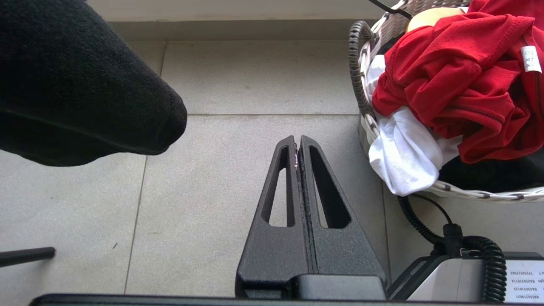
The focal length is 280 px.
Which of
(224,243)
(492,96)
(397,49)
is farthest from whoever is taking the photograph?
(224,243)

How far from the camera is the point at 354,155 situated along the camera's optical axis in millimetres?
708

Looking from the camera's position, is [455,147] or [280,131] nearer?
[455,147]

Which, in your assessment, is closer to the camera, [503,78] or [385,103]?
[503,78]

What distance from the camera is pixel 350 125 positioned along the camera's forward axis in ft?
2.401

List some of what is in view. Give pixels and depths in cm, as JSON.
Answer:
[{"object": "basket", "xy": [480, 194], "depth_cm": 33.2}]

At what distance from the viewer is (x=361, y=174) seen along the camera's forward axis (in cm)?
69.5

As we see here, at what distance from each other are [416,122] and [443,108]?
41 millimetres

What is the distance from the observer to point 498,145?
29.9 centimetres

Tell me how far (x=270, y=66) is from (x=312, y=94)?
0.473ft

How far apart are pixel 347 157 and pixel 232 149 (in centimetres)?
29.7

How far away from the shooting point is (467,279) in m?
0.377

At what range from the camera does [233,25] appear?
2.438 ft

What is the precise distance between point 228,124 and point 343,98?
317mm

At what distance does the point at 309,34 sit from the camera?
76.9cm

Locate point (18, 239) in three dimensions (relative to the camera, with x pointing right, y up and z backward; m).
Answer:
(-0.622, -0.207, -0.669)

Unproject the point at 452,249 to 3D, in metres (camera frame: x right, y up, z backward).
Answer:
(0.276, -0.146, -0.420)

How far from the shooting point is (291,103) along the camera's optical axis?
75.7 centimetres
